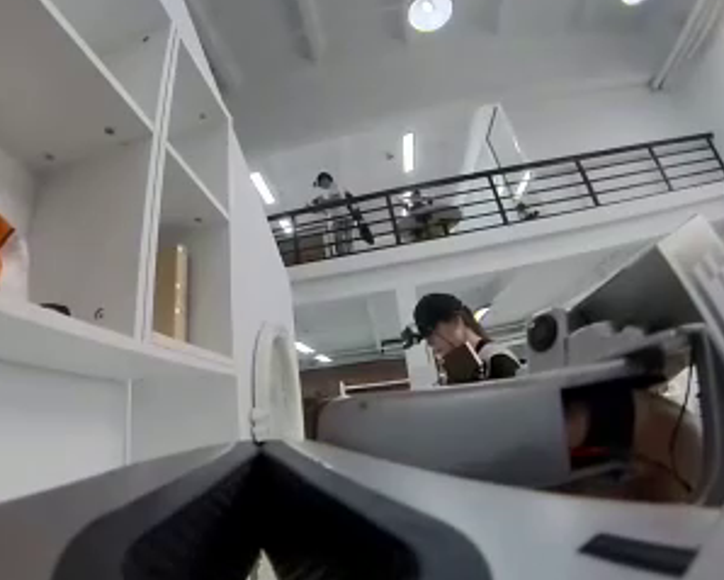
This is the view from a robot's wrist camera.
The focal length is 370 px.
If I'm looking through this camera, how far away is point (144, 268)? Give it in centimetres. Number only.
37.8

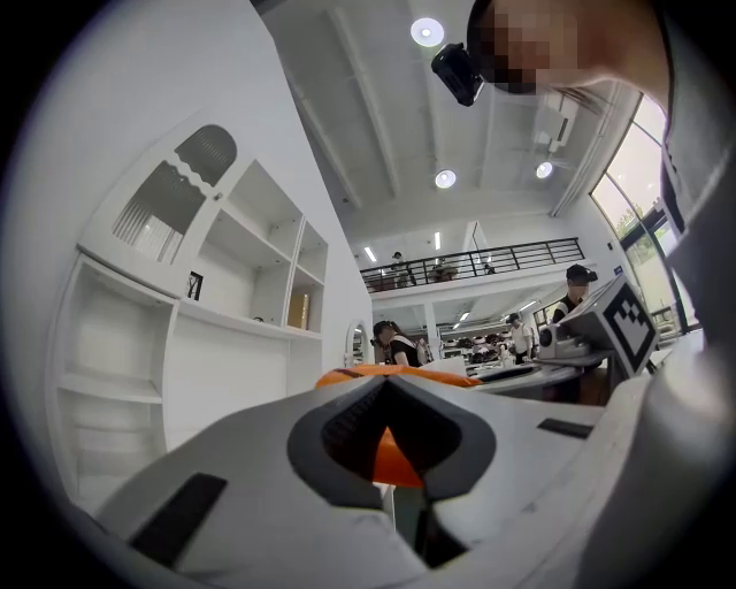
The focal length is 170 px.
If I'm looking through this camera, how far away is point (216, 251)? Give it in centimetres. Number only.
58.4

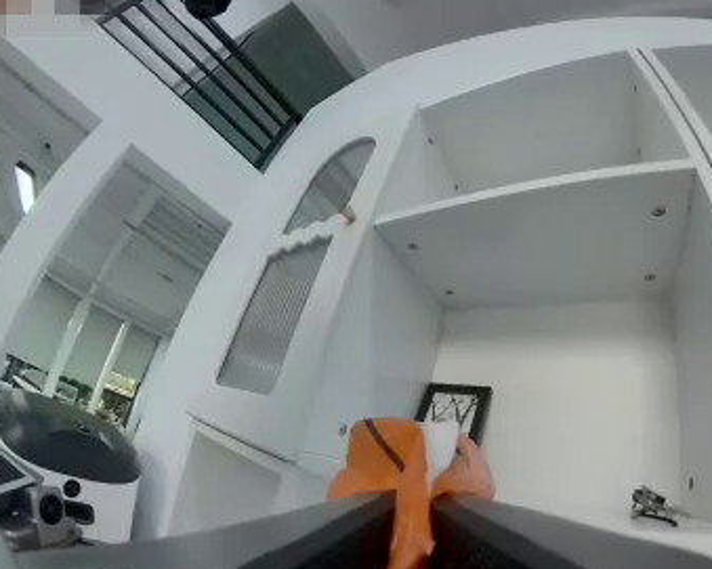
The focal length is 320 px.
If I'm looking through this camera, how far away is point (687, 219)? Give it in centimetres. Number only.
22.1

